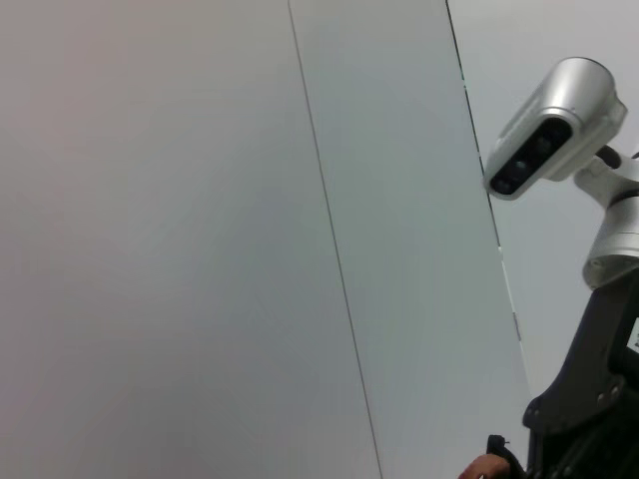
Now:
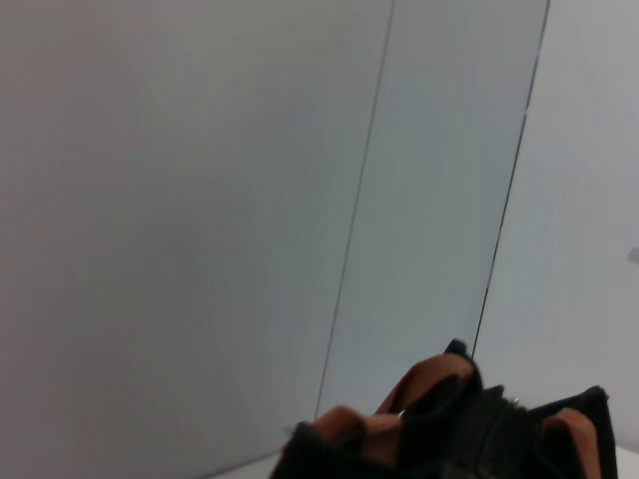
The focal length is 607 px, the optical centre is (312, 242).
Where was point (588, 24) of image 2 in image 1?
[505, 52]
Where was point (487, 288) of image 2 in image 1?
[518, 324]
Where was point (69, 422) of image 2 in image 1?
out of view
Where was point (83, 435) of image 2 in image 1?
out of view
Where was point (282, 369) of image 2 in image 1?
out of view
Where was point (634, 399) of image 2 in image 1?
out of view
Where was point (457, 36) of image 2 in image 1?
[388, 110]
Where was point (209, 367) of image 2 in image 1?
out of view
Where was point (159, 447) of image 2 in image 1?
out of view
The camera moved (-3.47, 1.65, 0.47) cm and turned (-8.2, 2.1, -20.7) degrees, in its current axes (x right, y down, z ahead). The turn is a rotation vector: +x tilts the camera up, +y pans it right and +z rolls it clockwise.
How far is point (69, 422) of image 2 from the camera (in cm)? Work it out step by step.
In image 1: out of view, so can't triangulate
Estimated depth ≈ 43.1 cm
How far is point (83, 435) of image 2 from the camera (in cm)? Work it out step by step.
In image 1: out of view, so can't triangulate
Estimated depth ≈ 44.2 cm
